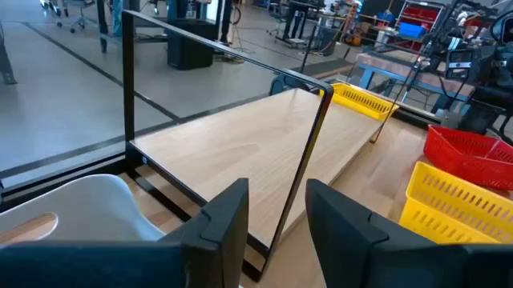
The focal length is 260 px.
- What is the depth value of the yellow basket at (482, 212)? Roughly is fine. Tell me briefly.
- I'd estimate 0.34 m.
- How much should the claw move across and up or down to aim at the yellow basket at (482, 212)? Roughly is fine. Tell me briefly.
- Jog 0.28 m to the right and 0.14 m down.
